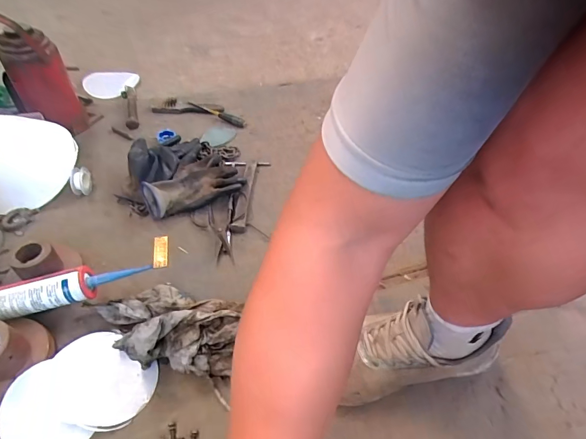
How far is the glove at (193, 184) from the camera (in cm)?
81.7
